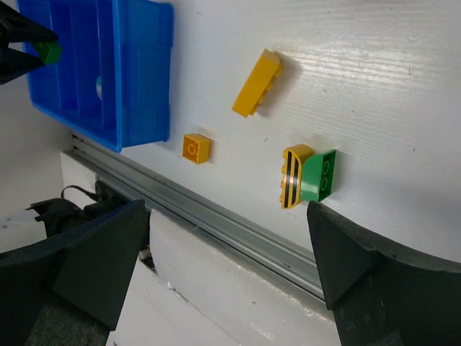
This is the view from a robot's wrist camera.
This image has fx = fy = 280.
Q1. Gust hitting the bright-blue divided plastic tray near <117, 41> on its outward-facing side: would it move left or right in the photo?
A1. Right

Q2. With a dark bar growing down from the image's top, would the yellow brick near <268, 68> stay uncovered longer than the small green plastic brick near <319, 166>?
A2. No

